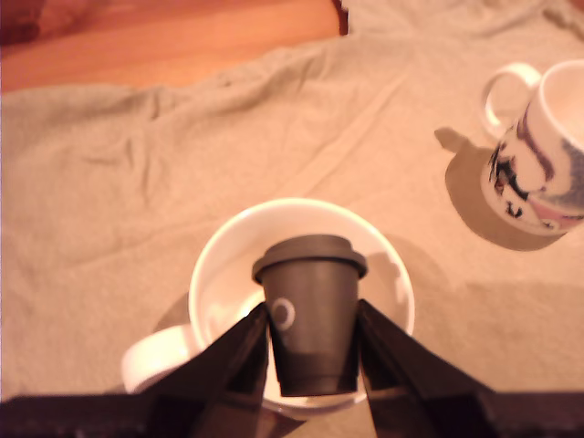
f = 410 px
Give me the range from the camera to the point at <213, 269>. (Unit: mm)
Approximately 157 millimeters.
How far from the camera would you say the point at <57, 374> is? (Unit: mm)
Approximately 193 millimeters.
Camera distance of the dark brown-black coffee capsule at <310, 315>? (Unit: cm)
Approximately 11 centimeters.
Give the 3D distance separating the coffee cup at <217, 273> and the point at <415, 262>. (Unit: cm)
Approximately 14 centimeters.
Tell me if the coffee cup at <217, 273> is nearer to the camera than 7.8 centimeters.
No.
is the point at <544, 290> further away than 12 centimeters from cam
Yes.
